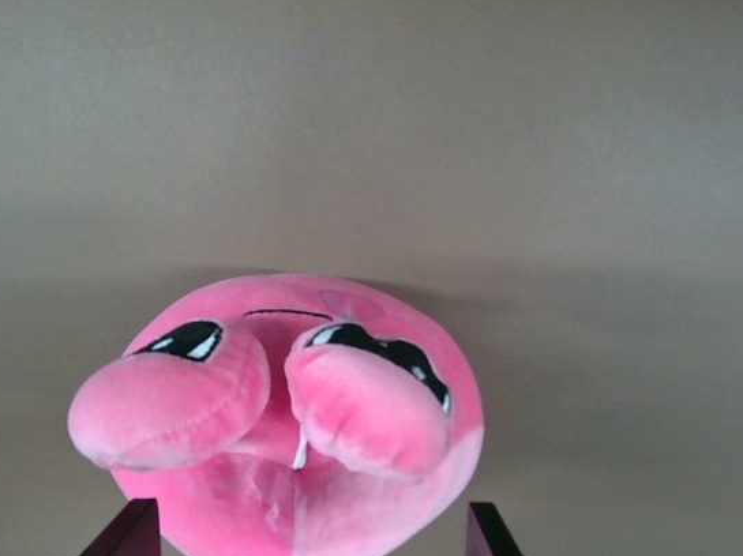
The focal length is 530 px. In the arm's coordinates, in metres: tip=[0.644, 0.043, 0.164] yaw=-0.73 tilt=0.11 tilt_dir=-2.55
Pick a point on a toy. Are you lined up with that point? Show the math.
Toy: at (273, 447)
Spot straight below the gripper: (324, 480)
Gap right in the picture ≈ -0.018 m
Gap up in the picture ≈ 0.014 m
Picture right, in the arm's axes = (cos(yaw), sin(yaw)) = (cos(-0.73), sin(-0.73)) = (0.745, -0.667)
Picture up, in the arm's axes = (-sin(yaw), cos(yaw)) = (0.667, 0.745)
Move = gap right · picture right + gap up · picture up = -0.018 · (0.745, -0.667) + 0.014 · (0.667, 0.745) = (-0.004, 0.022) m
New position = tip + move = (0.644, 0.043) + (-0.004, 0.022) = (0.640, 0.065) m
Distance to move = √((-0.004)² + 0.022²) = 0.022 m
Lined up (within 0.02 m)? 0.022 ≥ 0.02, so no
